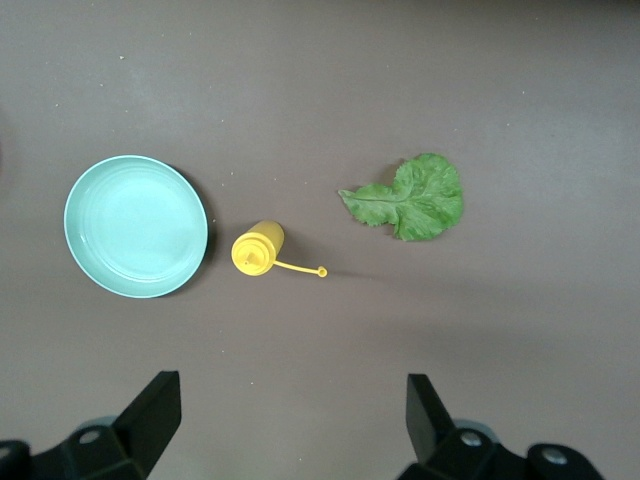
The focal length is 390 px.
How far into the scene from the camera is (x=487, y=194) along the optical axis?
0.541 m

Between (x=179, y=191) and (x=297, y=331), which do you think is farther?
(x=297, y=331)

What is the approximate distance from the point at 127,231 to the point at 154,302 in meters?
0.111

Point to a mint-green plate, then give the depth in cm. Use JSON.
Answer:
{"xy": [136, 226], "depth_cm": 54.7}

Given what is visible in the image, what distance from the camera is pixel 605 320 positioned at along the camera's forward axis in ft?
1.868

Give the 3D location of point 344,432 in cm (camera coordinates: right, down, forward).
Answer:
(3.5, 30.1, 60.7)

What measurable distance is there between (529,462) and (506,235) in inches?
19.83

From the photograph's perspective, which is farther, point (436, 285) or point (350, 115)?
point (436, 285)

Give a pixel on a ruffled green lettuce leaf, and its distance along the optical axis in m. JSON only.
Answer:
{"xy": [412, 198], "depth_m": 0.529}

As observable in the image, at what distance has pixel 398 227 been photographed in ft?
1.771

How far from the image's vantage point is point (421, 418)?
126 mm

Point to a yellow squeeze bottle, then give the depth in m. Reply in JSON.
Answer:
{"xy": [257, 247], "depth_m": 0.406}

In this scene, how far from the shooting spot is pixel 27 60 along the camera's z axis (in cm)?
51.6

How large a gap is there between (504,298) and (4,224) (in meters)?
0.736

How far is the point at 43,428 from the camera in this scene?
0.611 meters

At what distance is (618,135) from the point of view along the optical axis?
0.524m

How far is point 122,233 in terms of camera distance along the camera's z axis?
0.549 m

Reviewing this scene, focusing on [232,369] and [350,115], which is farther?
[232,369]

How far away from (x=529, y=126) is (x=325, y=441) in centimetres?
55.6

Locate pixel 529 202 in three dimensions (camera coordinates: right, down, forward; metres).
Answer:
(0.292, -0.055, 0.542)
